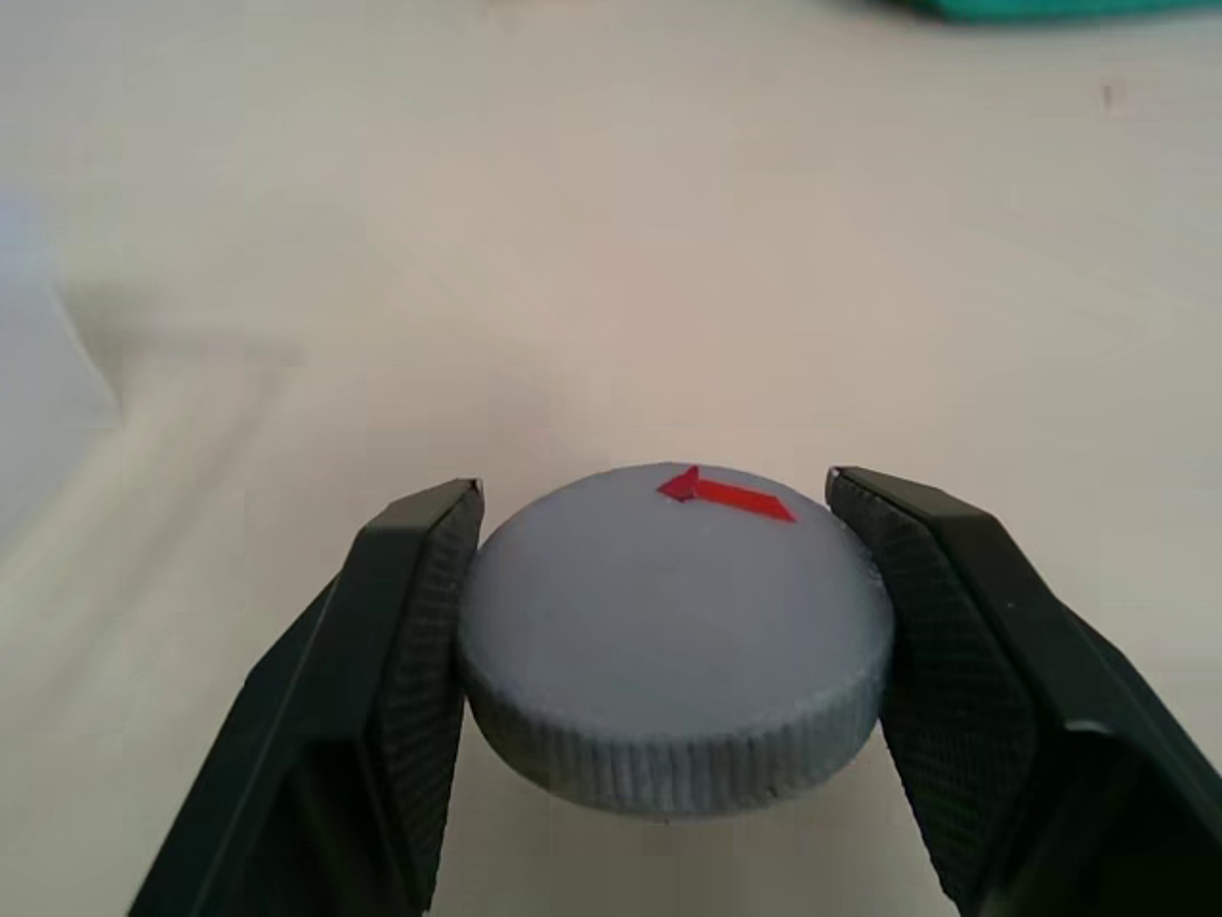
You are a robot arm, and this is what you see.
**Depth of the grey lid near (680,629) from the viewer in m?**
0.074

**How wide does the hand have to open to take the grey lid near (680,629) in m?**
0.043

